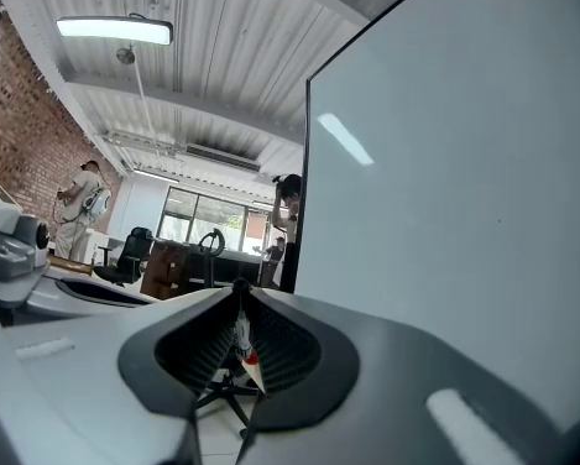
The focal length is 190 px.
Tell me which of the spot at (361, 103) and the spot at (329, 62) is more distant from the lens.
spot at (329, 62)

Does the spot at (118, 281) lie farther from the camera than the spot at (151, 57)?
Yes.

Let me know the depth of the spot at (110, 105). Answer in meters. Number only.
1.67

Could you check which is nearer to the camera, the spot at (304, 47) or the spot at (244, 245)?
spot at (304, 47)

